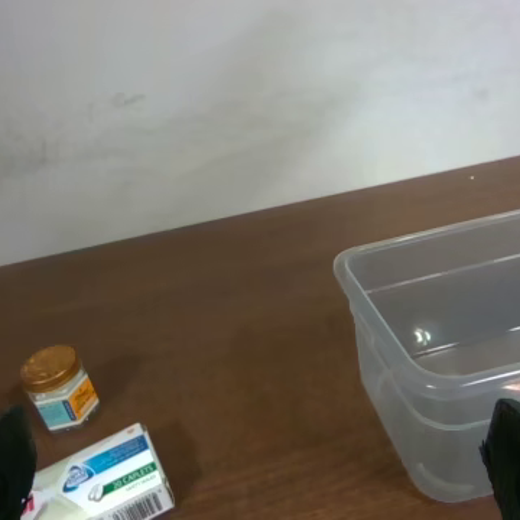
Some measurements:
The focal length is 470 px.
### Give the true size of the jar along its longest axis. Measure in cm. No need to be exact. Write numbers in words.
Six centimetres.

